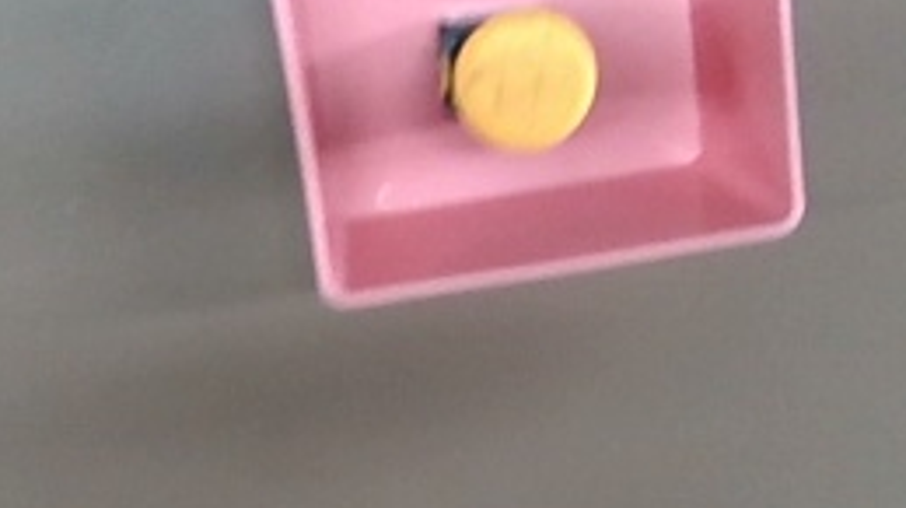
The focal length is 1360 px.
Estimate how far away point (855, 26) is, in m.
0.451
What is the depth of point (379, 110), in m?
0.458
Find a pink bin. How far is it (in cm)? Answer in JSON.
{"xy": [683, 162], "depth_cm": 46.2}
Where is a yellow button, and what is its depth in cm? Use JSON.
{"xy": [519, 75], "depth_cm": 37.4}
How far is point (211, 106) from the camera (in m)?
0.458
